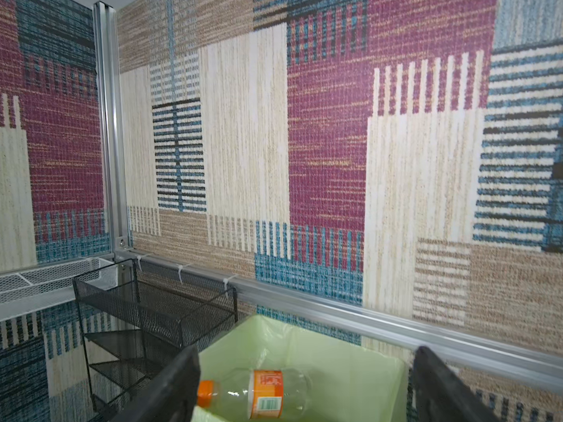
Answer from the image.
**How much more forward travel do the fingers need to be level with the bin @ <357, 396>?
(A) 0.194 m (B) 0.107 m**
(A)

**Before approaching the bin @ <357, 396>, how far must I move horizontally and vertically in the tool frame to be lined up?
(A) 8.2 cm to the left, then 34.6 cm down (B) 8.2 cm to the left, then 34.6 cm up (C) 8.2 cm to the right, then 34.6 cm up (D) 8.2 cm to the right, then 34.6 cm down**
(D)

